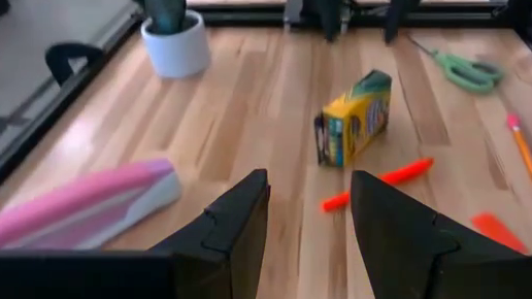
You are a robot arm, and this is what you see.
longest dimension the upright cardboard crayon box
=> Approximately 12.6 centimetres.
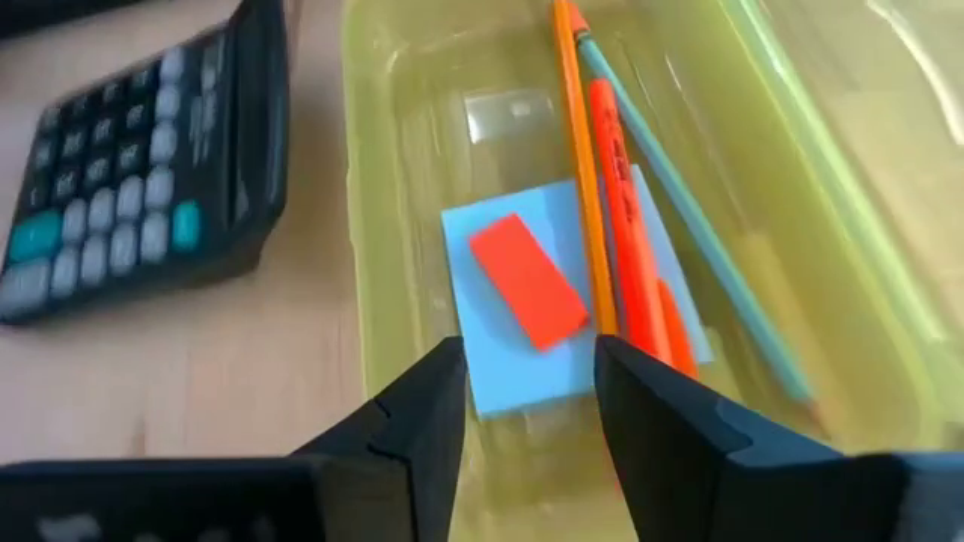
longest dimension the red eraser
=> Approximately 4.7 centimetres.
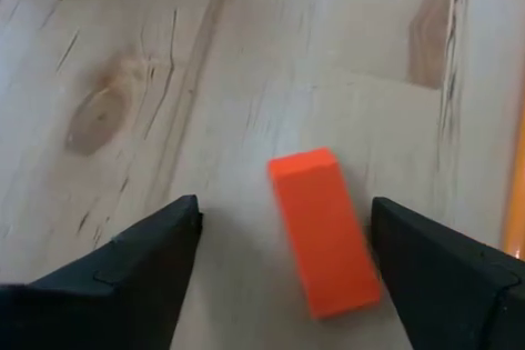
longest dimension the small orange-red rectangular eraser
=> Approximately 4.1 centimetres.
